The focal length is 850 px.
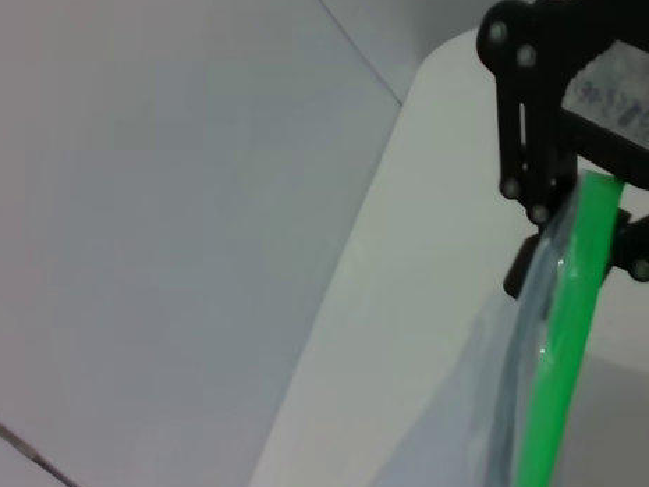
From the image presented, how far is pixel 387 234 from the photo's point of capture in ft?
1.783

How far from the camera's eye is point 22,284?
38.3 cm

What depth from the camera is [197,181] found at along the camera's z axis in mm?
471

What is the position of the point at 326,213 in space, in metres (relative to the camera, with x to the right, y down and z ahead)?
(0.001, -0.020, 0.556)

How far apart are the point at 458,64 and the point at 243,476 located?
342mm

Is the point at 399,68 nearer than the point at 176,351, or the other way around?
the point at 176,351

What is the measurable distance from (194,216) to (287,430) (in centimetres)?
13.1

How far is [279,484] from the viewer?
1.486ft

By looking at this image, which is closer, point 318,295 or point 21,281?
point 21,281

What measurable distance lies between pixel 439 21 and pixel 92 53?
337 millimetres

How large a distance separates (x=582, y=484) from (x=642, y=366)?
0.056m

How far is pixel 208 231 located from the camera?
47.3 centimetres

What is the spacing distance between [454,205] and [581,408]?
0.180 meters

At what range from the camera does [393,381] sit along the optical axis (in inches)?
17.63

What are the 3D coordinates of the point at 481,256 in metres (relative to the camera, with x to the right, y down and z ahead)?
(0.085, 0.007, 0.466)

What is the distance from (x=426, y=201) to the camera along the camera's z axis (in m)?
0.539

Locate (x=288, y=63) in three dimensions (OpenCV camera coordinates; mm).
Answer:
(-23, -117, 544)

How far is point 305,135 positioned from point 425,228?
10.0 cm

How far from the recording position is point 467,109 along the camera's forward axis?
58.2 centimetres

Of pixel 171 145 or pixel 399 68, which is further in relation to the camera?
pixel 399 68

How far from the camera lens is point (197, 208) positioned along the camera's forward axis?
0.469 meters
